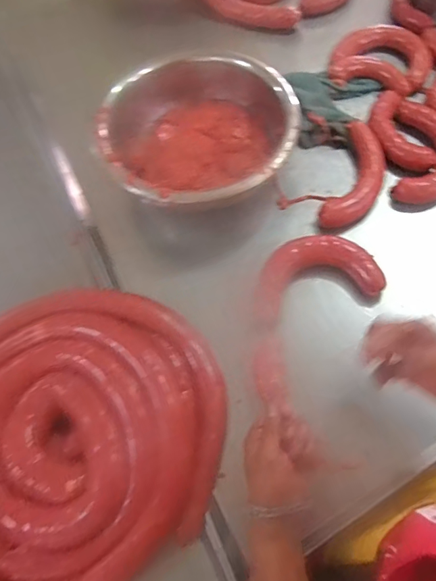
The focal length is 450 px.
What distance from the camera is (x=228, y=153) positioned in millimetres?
673

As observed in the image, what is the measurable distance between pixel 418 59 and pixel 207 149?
1.413 ft

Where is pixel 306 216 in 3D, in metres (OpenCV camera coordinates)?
(0.137, -0.116, 0.663)

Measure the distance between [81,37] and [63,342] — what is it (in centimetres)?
61.3

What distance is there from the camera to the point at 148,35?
0.86 meters

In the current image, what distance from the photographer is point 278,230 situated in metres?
0.66

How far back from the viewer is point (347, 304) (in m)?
0.60

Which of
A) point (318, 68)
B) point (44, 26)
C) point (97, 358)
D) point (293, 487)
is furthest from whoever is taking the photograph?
point (44, 26)

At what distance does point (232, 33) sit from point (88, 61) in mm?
283

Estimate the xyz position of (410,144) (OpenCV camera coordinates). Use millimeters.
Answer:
(307, -234, 652)

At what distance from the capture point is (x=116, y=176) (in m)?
0.61

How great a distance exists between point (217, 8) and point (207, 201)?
1.661 ft

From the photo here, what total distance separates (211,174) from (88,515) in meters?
0.45

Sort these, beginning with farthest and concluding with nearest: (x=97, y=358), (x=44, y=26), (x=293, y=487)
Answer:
(x=44, y=26)
(x=97, y=358)
(x=293, y=487)

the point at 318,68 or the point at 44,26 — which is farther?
the point at 44,26

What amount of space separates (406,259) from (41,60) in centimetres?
76.3

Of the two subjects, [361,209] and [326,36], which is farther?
[326,36]

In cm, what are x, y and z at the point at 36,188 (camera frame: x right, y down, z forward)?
(-28.9, -17.3, 77.5)

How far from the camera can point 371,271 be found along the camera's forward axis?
0.59 metres

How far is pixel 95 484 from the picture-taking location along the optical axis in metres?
0.53

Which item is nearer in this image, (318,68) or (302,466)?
(302,466)

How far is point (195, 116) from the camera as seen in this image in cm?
70.3

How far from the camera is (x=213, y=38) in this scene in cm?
86.8
